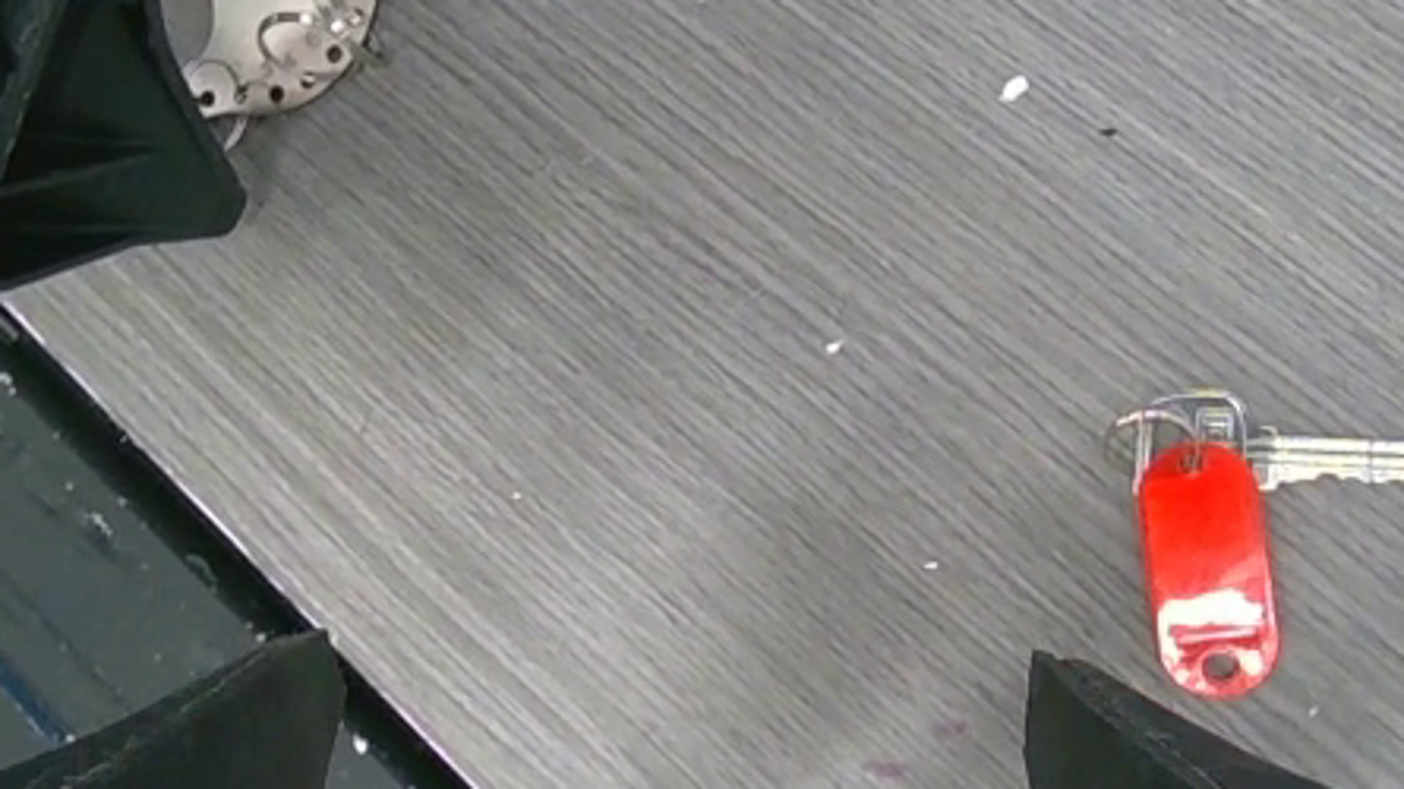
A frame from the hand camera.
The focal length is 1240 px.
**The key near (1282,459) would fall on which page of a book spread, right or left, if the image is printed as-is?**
right

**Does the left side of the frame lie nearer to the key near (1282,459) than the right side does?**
no

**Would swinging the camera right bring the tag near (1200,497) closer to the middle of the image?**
yes

